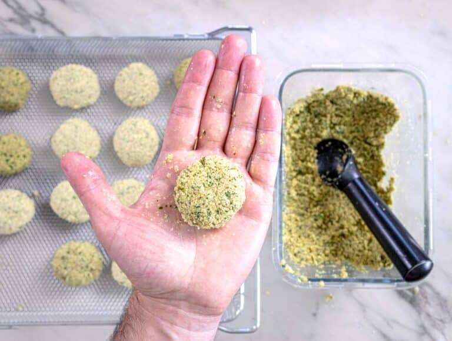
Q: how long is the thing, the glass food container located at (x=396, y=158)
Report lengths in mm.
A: 230 mm, roughly.
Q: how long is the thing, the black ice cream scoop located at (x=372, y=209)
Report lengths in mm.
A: 165 mm, roughly.
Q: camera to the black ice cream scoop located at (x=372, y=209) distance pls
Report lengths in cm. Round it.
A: Somewhere near 72 cm.
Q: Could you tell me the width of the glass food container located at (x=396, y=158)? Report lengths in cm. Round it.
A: Around 16 cm, I'd say.
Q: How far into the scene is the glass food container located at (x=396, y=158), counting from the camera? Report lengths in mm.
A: I'd say 780 mm.
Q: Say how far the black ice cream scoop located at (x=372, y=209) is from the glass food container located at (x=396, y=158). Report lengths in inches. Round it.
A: My estimate is 3 in.
